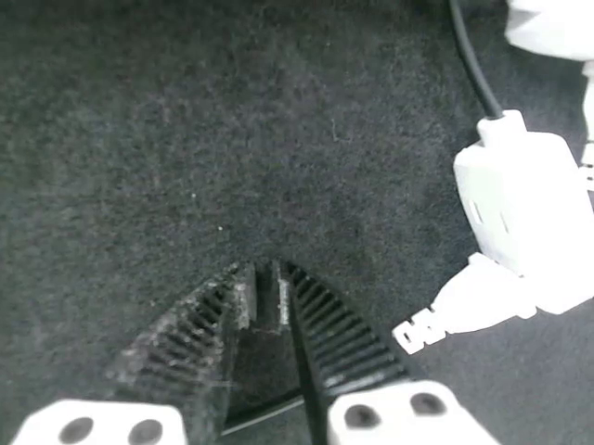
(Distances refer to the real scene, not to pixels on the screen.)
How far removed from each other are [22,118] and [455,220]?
5.30 inches

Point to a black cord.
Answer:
[473, 75]

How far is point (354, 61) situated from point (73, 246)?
0.097m

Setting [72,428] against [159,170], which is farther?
[159,170]

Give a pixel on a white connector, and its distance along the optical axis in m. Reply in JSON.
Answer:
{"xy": [520, 213], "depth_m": 0.120}

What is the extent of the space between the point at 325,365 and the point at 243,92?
7.6cm

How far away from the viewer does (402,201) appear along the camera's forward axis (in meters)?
0.141

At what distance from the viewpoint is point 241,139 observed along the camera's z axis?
0.123 metres

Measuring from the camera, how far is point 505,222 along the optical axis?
0.128 meters

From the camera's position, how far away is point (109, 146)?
0.375 ft

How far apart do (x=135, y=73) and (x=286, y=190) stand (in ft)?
0.172

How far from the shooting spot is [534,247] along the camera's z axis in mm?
124

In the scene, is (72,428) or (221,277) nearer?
(72,428)

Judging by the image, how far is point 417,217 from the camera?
0.473 ft

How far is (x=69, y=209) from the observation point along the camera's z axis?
0.116m

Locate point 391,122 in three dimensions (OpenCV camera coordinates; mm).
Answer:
(31, -30, 133)

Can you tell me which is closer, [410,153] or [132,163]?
[132,163]

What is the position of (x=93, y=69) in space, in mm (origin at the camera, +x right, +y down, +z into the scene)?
(-51, -38, 108)

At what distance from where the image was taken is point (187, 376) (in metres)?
0.087
